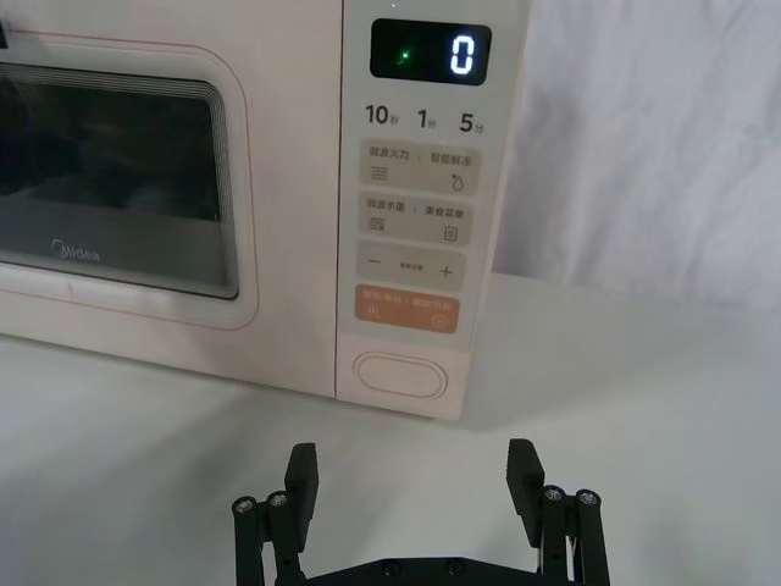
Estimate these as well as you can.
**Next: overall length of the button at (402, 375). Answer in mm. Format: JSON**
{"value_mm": 56}

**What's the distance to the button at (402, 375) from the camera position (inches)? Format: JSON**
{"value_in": 11.5}

